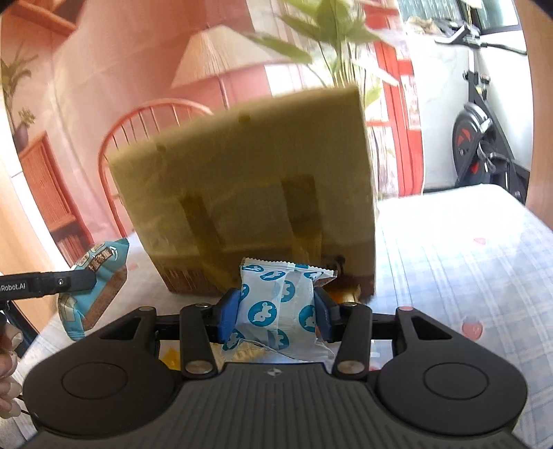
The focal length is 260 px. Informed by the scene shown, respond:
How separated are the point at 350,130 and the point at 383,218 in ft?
0.847

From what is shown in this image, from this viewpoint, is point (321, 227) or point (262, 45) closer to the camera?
point (321, 227)

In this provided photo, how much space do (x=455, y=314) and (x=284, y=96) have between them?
259 millimetres

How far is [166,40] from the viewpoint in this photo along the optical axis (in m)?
0.444

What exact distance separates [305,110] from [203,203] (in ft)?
0.437

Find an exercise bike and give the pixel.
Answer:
(484, 138)

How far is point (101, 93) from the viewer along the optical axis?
48.3 cm

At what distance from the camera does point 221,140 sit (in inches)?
8.14

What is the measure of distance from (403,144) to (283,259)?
538mm

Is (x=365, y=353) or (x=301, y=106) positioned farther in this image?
(x=301, y=106)

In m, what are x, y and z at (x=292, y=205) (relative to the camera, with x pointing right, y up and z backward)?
(0.016, 0.023, -0.226)

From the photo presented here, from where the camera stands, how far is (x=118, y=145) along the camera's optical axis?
1.830 feet

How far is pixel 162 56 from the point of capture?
18.25 inches

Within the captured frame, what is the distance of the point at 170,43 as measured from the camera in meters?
0.450

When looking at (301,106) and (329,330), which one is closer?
(329,330)

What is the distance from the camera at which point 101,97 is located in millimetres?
489

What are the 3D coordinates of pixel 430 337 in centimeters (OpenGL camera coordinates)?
(5.0, -3.4, -6.7)

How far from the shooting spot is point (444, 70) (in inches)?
42.34
